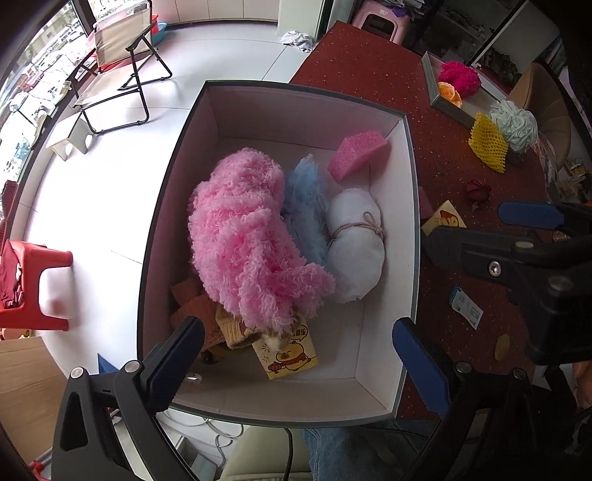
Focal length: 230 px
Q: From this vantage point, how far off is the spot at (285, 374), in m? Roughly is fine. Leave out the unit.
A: 0.19
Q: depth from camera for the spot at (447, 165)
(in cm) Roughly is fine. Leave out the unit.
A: 28
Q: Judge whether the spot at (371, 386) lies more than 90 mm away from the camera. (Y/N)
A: Y
